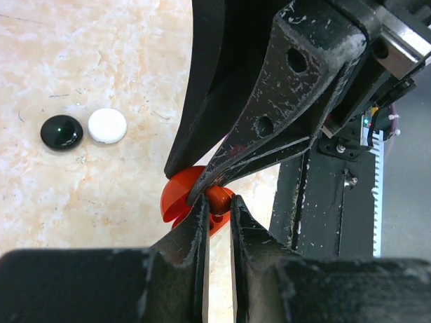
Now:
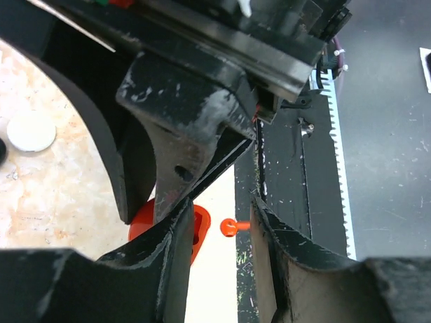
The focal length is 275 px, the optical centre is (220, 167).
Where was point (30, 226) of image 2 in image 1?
[83, 207]
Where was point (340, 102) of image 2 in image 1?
[386, 163]
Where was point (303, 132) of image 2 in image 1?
[345, 183]
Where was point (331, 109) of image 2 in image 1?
[377, 168]
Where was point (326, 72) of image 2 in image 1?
[377, 132]
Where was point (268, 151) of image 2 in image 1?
[309, 193]
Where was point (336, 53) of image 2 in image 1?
[390, 117]
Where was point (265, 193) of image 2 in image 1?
[298, 232]
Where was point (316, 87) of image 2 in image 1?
[366, 144]
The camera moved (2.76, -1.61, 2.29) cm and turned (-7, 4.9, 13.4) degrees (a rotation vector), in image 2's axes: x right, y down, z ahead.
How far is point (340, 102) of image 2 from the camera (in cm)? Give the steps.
Match in image 1: (386, 163)
Lens distortion: small
With the camera's turn undone = (386, 163) rotated by (7, -4.9, -13.4) degrees = (349, 96)
Parallax in x = 349 - 340 = 9 px, too small to triangulate
Depth ≈ 43.5 cm
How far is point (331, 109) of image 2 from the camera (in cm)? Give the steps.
Match in image 1: (377, 168)
Lens distortion: small
With the camera's turn undone = (377, 168) rotated by (7, -4.9, -13.4) degrees = (342, 102)
Parallax in x = 342 - 331 = 11 px
Pixels from centre = 342 - 220 = 122 px
Depth = (focal length × move right - pixels from centre × move ahead) / parallax = (275 × 2.76 - 122 × 2.29) / 11 = (759 - 279.38) / 11 = 479.62 / 11 = 43.6 cm
